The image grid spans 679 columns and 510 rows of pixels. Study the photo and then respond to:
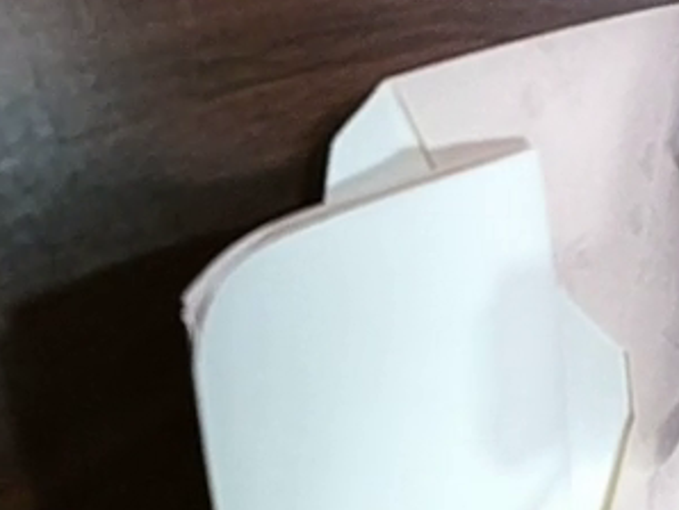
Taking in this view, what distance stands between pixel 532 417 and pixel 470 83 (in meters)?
0.063

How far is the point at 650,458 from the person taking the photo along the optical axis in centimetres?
18.5

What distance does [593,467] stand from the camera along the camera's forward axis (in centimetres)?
16.6

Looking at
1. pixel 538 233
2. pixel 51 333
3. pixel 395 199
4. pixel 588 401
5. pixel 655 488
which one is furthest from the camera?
pixel 655 488

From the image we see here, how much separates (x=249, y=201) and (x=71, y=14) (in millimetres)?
36

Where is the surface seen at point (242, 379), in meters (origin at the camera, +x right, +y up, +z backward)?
(-0.013, -0.016, -0.098)

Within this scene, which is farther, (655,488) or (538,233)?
(655,488)

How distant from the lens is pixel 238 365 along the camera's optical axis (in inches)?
3.86

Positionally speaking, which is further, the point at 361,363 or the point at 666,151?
the point at 666,151

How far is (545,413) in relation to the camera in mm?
145

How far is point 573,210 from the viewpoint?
152 mm

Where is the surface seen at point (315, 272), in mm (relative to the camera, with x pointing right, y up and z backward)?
(-3, -2, -105)

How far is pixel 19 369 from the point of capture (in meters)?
0.091

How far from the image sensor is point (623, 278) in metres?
0.166

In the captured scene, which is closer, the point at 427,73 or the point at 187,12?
the point at 187,12

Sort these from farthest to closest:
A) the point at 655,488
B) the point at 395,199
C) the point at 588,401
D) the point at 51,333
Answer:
the point at 655,488
the point at 588,401
the point at 395,199
the point at 51,333

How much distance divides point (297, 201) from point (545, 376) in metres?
0.063

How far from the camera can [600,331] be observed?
0.163m

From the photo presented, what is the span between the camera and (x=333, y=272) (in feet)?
0.351

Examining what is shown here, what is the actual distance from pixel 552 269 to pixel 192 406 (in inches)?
2.91

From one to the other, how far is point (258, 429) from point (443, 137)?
0.059 metres

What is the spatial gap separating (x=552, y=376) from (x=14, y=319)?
3.96 inches

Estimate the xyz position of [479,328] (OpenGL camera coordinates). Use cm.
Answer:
(2.4, -1.2, -12.9)
